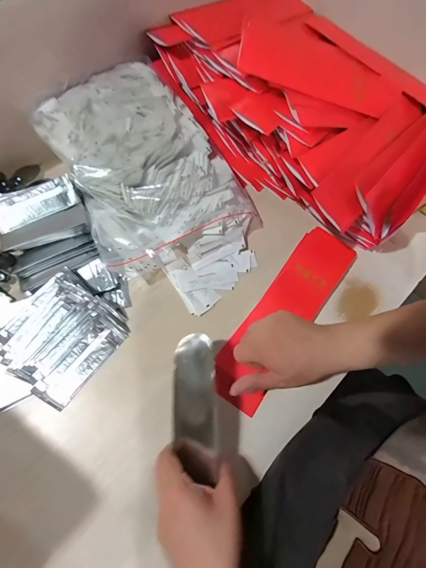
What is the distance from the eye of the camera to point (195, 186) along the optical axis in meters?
0.448

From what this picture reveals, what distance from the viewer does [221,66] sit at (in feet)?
1.492

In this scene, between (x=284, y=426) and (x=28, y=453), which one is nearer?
(x=28, y=453)

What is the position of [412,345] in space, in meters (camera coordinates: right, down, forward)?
(0.207, 0.064, 0.293)

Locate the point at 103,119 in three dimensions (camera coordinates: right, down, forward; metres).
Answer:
(-0.169, -0.254, 0.437)

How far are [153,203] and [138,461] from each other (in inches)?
13.81

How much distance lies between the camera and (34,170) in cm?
49.8

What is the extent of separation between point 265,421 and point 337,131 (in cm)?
45.0

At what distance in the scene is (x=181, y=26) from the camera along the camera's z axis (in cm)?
47.1

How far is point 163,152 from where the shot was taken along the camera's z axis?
432 millimetres

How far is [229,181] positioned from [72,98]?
0.276 metres

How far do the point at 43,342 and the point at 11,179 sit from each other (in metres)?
0.304

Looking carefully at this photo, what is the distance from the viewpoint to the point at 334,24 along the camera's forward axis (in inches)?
20.40

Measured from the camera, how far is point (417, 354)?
0.292 m

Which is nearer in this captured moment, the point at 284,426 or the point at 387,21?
the point at 284,426

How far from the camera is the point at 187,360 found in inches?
13.42

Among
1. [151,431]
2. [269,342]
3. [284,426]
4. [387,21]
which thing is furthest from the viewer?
[387,21]

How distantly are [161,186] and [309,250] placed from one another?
0.250m

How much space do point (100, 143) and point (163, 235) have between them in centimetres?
16.5

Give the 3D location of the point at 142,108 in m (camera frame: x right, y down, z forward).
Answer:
(-0.110, -0.275, 0.443)

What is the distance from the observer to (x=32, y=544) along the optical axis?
0.326m

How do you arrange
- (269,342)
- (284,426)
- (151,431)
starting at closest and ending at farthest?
(269,342) → (151,431) → (284,426)

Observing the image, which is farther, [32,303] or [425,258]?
[425,258]
